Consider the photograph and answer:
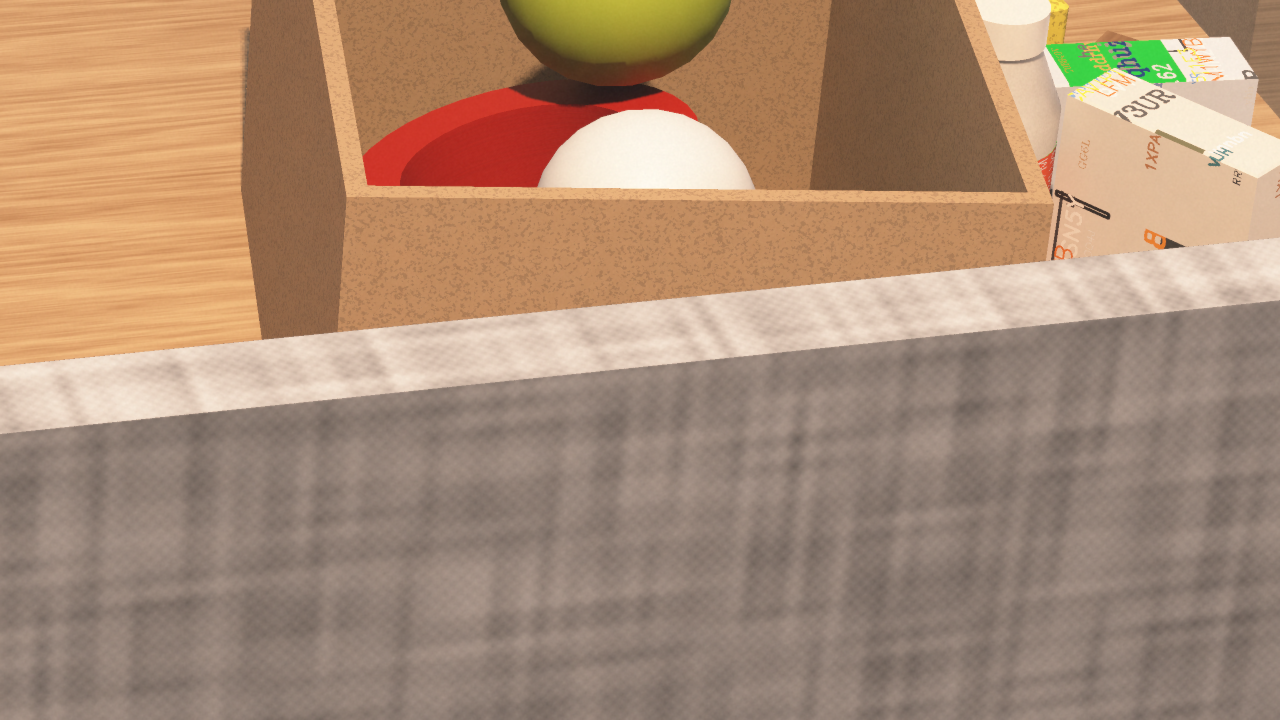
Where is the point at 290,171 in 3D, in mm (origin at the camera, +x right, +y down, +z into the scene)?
(-107, -58, 1683)

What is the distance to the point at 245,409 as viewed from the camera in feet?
2.911

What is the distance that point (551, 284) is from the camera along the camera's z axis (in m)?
1.543

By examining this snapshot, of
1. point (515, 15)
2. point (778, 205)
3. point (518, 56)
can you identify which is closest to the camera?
point (778, 205)

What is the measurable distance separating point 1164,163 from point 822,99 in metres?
0.145

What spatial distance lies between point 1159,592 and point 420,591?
0.139 meters

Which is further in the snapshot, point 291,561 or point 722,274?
point 722,274

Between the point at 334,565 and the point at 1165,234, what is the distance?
89.4 centimetres

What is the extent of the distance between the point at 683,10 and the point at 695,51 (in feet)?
0.079

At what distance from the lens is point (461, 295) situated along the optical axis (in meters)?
1.541

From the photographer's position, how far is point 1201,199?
5.770 ft

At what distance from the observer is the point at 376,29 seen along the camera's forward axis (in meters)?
1.827

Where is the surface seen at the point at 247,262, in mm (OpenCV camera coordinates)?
(-130, -32, 1819)

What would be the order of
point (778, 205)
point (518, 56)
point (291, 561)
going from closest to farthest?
1. point (291, 561)
2. point (778, 205)
3. point (518, 56)

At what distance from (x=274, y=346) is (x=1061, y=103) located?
94.6cm

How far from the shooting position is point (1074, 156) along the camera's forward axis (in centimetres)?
178.6

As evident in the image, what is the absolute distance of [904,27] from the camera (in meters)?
1.725

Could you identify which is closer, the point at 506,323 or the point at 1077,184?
the point at 506,323

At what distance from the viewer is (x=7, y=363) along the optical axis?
5.748 ft

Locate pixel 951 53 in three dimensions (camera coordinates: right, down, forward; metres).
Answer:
(0.094, -0.092, 1.656)

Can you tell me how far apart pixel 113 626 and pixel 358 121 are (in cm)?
95.1

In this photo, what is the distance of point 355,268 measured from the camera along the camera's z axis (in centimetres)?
153.2
